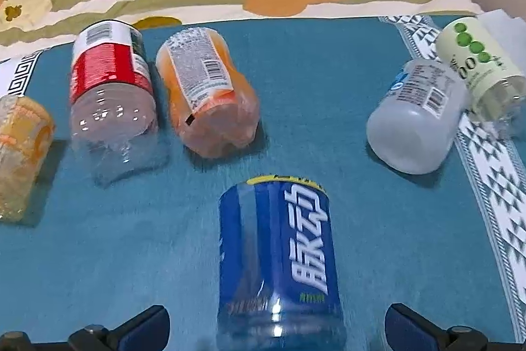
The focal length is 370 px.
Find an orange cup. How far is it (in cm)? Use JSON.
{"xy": [205, 95], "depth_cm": 20.9}
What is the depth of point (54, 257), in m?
0.22
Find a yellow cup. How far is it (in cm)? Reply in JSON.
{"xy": [5, 160], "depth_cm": 19.4}
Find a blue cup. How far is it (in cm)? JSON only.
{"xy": [280, 264], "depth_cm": 16.3}
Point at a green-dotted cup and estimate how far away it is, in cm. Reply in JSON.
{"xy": [483, 68], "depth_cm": 25.3}
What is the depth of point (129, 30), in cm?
25.0
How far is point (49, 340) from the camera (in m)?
0.20
